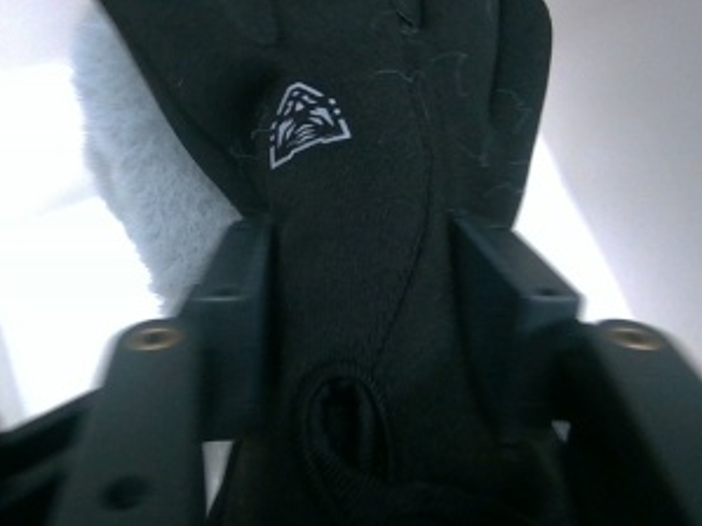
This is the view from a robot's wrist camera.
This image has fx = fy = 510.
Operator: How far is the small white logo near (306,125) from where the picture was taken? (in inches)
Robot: Approximately 4.1 inches.
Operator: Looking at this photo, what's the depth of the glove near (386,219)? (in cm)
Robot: It's roughly 9.7 centimeters from the lens.
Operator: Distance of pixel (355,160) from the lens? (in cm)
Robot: 10.1 centimeters or so.
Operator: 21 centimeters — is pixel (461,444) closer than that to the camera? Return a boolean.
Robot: True
